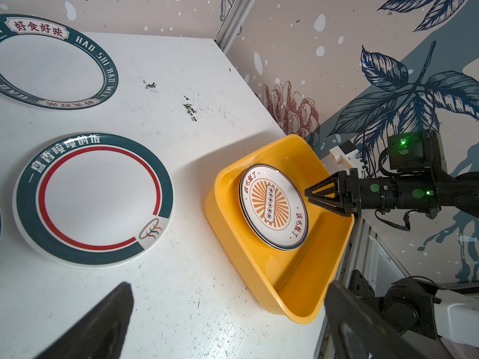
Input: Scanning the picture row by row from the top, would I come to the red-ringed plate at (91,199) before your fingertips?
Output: Yes.
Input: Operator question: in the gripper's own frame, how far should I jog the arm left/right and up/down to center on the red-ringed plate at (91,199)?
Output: The alignment correction needed for the red-ringed plate at (91,199) in the tool frame is 183 millimeters left and 62 millimeters down.
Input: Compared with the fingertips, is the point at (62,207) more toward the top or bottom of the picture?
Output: The point at (62,207) is nearer the top of the picture than the fingertips.
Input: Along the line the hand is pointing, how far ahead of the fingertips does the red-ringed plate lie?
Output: Along where the gripper points, the separation between its tips and the red-ringed plate is 172 millimeters.
